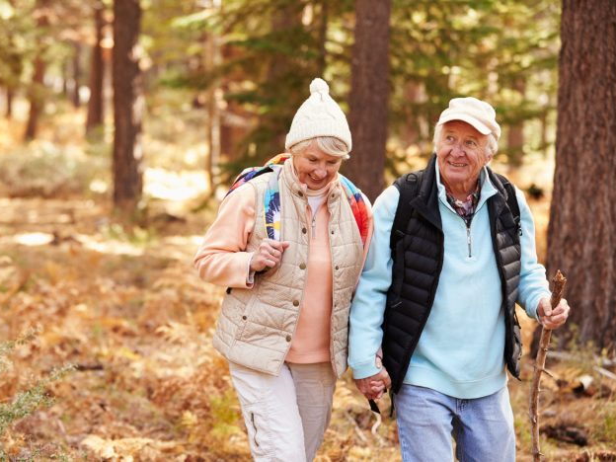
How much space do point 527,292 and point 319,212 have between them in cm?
108

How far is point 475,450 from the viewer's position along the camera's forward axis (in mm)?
3668

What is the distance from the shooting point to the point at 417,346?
3.62 metres

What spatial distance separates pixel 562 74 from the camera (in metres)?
6.56

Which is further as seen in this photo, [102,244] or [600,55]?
[102,244]

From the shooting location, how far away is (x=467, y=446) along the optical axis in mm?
3701

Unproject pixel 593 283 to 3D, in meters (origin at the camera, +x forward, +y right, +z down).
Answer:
(6.43, 2.37, 0.44)

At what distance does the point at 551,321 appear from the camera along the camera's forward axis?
3.46 metres

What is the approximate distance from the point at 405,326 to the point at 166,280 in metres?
5.55

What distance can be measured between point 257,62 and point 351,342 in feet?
30.7

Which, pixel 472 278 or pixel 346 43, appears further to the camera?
pixel 346 43

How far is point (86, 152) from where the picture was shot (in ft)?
82.5

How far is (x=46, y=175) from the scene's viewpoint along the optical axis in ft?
69.6

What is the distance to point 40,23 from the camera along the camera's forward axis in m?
29.2

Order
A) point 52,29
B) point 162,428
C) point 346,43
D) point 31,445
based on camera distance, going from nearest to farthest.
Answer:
point 31,445, point 162,428, point 346,43, point 52,29

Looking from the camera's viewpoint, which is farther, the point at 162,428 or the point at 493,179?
the point at 162,428

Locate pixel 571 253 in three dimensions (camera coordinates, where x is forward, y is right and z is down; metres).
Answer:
(6.51, 2.21, 0.19)

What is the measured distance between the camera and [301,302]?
371cm

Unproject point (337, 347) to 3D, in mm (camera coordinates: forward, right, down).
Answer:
(3791, 142, 572)

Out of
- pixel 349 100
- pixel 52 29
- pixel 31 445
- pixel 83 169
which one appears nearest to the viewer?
pixel 31 445

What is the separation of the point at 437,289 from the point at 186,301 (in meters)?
5.97

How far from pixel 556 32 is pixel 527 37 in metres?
2.22

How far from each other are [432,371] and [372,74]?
5.83 m
